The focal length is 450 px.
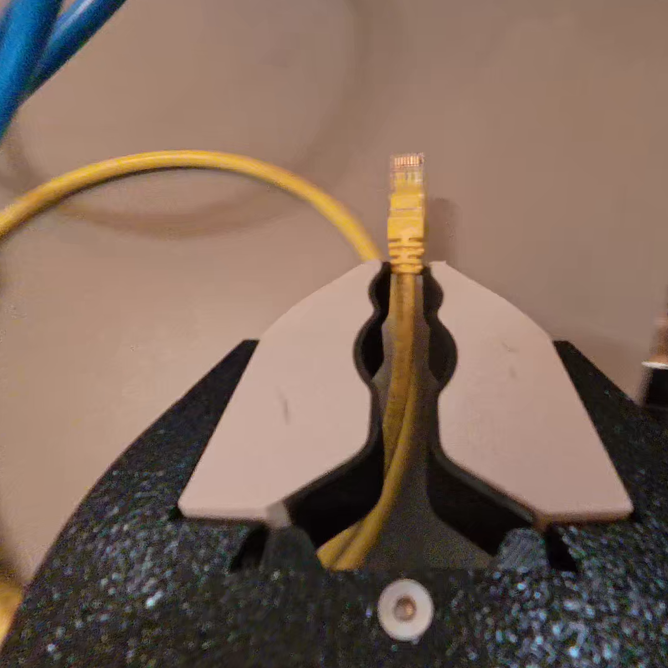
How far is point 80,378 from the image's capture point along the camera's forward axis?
0.605 ft

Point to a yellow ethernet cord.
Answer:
(165,163)

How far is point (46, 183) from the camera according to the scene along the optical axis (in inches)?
7.67

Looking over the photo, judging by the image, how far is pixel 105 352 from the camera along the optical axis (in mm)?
185

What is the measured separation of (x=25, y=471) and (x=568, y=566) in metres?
0.186

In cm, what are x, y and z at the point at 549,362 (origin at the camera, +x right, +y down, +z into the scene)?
(4.3, 0.5, 8.3)

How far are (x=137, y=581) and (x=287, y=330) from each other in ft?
0.168

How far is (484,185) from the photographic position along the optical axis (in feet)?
0.569

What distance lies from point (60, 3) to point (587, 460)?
0.447 feet

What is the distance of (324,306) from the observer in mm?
106

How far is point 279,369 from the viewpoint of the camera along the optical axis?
0.091 meters

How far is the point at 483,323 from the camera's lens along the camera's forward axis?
0.095m

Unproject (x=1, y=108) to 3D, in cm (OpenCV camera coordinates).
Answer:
(-7.6, -5.4, 11.6)

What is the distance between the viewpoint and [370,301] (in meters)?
0.107

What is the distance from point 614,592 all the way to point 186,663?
0.046m
